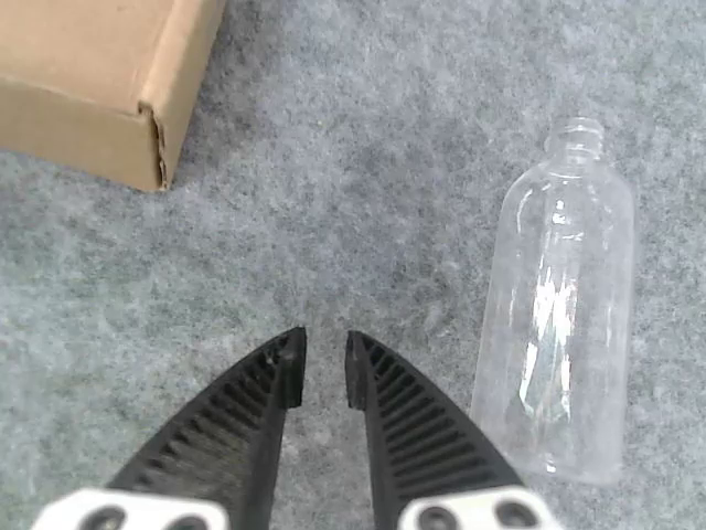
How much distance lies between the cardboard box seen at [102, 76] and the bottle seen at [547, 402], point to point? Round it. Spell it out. six inches
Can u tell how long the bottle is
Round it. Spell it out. five inches
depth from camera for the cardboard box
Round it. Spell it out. four inches
